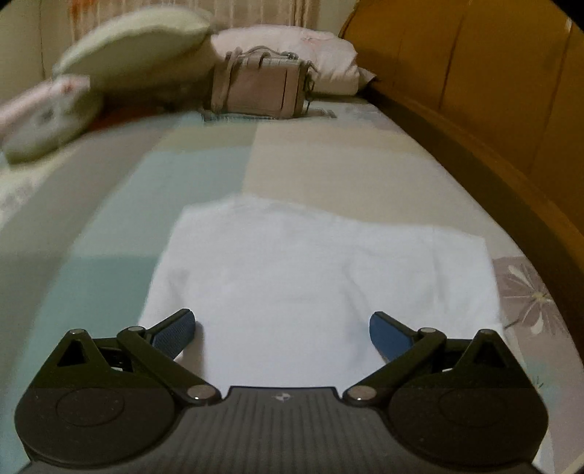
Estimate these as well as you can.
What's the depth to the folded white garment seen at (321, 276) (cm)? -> ~17 centimetres
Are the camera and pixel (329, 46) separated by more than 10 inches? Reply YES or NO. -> YES
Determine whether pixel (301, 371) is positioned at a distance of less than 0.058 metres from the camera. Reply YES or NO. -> NO
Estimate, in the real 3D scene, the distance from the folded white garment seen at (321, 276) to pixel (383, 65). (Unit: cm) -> ~80 centimetres
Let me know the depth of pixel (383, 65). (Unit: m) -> ~0.68 metres
